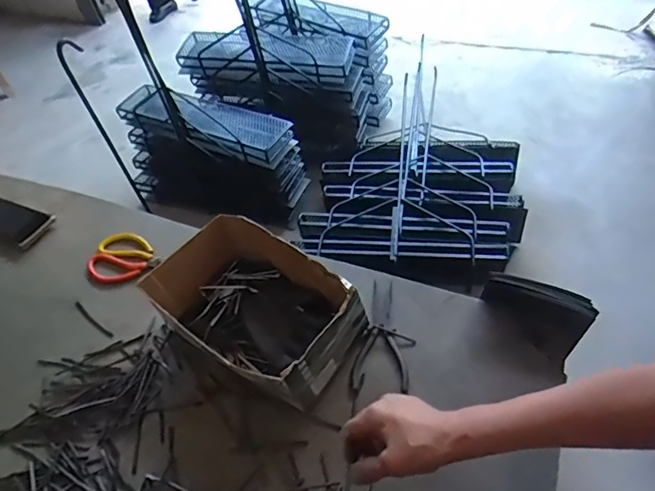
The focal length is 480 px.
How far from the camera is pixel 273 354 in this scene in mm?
698

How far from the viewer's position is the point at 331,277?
0.662 metres

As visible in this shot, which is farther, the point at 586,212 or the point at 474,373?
the point at 586,212

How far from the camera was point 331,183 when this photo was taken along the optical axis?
163.9cm

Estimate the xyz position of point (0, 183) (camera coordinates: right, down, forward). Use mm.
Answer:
(-675, -128, 1050)

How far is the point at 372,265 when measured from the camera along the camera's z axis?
1341mm

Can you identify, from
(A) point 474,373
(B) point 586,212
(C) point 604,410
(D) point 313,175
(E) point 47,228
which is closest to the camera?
(C) point 604,410

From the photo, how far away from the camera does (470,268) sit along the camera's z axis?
1286 millimetres

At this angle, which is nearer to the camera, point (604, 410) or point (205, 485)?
point (604, 410)

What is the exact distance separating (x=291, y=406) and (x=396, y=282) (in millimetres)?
254

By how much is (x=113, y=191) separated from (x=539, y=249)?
5.508 ft

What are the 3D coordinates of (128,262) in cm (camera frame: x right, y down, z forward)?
(-34.9, 3.0, 87.4)

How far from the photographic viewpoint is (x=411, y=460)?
16.84 inches

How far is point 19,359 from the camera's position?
783 mm

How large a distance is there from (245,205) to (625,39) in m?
2.112

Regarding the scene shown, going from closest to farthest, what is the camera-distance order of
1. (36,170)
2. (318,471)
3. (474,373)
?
(318,471), (474,373), (36,170)

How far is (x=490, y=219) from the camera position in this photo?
1.361 meters

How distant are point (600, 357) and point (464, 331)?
1.246 m

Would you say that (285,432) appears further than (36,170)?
No

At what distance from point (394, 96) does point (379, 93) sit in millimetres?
147

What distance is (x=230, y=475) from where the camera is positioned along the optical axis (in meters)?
0.616

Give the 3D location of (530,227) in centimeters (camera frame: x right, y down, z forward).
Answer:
(65.9, -5.9, 148.7)

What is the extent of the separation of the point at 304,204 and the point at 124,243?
0.852 meters
